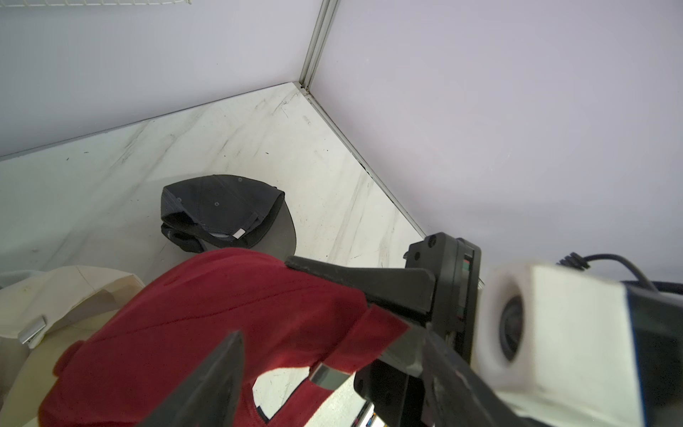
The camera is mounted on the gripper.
Question: From the fingertips, how far forward (along the gripper axis) is the beige cap located at (55, 314)? Answer in centimetres. Return JSON.
Answer: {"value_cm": 12.0}

Question: From the fingertips, how far forward (along the gripper axis) is the dark grey cap located at (222, 210)? Answer in centimetres. Return JSON.
Answer: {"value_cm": 36.6}

Question: From the fingertips, how far forward (along the gripper axis) is the silver metal buckle located at (328, 375)? Answer in centimetres. Return JSON.
Answer: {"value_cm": 1.1}

Question: To point directly at the silver metal buckle located at (328, 375), which way does the arm need to shift in the wrist camera view, upward or downward? Return JSON.
Answer: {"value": "down"}

Question: Would a move to the left bring the gripper in line with the beige cap located at (55, 314)? Return JSON.
Answer: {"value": true}

